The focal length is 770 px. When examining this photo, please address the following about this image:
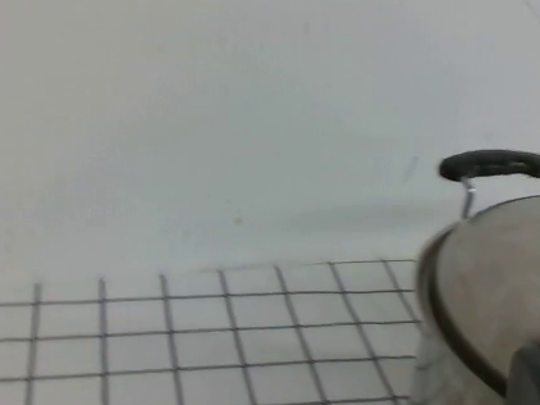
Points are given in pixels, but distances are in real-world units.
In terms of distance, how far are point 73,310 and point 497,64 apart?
38.7 cm

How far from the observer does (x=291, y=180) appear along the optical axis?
62.7cm

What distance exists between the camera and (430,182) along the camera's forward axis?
0.67 metres

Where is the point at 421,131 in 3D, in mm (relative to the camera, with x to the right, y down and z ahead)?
(125, -59, 639)

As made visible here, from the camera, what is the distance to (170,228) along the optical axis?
2.026 ft

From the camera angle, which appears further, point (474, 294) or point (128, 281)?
point (128, 281)

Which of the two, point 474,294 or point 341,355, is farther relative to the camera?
point 341,355

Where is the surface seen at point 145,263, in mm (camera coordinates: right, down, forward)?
(-101, 49, 626)

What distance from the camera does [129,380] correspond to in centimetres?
53.1

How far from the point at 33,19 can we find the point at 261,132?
0.18 m

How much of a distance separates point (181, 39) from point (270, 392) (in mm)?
254

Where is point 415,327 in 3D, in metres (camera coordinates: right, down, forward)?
(0.115, 0.099, 0.611)

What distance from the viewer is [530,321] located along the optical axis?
14.83 inches

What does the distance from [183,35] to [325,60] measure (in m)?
0.11

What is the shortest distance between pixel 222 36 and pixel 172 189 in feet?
0.41

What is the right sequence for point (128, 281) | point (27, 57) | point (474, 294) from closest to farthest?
point (474, 294) → point (27, 57) → point (128, 281)

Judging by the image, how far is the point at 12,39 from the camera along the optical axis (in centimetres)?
51.2

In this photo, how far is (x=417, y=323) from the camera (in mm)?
616

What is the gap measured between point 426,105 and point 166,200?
0.22 meters

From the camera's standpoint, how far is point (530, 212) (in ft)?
1.48

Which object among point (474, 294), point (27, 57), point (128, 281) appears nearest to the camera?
point (474, 294)

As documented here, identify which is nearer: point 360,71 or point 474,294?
point 474,294

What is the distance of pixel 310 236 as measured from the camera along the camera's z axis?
66.0 cm
